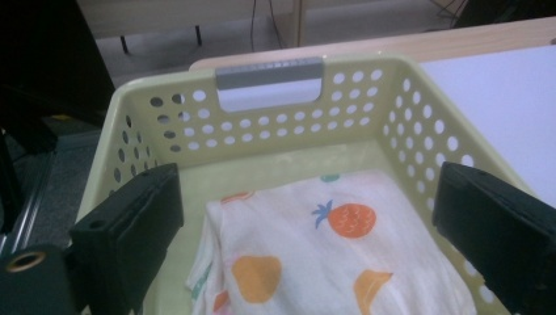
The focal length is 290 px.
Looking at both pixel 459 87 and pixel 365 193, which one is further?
pixel 459 87

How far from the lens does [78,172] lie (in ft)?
3.662

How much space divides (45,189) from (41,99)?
33.8 cm

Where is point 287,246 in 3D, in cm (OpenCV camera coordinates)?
(0.6, 5.6, 17.9)

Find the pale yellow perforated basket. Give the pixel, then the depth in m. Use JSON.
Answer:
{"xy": [289, 139], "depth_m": 0.250}

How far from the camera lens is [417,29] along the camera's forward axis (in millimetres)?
1698

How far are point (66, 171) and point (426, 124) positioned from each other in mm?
1324

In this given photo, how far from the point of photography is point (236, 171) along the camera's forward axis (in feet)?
0.801

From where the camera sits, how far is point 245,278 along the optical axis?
0.545 feet

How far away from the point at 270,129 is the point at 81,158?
1.216m

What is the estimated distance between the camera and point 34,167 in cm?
112.0

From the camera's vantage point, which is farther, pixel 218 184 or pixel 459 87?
pixel 459 87

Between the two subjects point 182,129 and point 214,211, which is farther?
point 182,129

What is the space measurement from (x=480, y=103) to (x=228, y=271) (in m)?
0.306

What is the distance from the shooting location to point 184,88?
0.198 metres

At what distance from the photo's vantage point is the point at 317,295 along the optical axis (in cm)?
15.7

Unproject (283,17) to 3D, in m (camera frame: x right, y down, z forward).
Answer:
(0.029, -0.726, 1.471)

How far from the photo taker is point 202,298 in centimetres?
18.2

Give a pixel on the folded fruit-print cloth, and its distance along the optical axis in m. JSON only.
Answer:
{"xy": [328, 263], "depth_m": 0.171}
